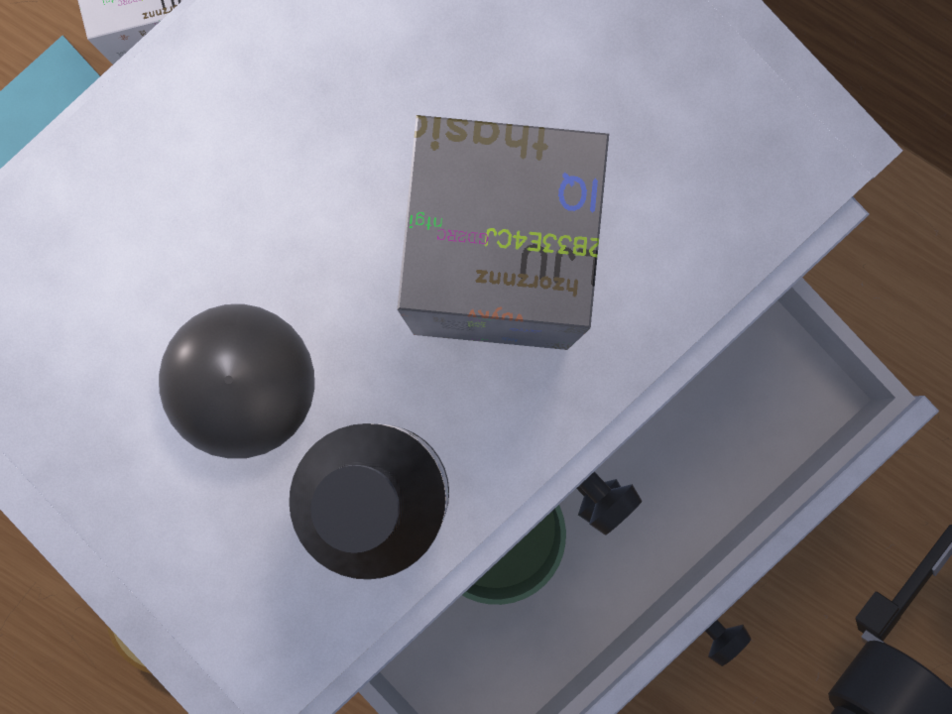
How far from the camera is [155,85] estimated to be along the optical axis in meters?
1.047

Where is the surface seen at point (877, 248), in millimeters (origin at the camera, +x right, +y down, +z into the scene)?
(290, -78, 1698)

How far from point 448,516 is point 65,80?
30.22 inches

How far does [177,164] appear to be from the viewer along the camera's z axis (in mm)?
1046

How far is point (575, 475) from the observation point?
1.061 meters

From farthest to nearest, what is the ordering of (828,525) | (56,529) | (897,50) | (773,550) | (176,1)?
(897,50), (828,525), (176,1), (773,550), (56,529)

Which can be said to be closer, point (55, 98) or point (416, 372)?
point (416, 372)

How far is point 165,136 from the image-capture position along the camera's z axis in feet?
3.433

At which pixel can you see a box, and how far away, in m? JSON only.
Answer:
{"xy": [502, 232], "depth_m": 0.828}

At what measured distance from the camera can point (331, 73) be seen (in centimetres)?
104.7

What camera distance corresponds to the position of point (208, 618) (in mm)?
1039

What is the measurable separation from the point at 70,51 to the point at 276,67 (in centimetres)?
69.1

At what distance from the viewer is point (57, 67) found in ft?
5.580

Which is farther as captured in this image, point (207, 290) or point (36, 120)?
point (36, 120)

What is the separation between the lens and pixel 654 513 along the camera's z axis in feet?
4.652

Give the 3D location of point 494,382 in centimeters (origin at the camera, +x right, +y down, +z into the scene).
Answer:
(0.8, 1.1, 104.3)

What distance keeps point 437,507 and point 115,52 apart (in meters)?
0.768

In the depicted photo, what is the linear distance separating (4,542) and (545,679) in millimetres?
475
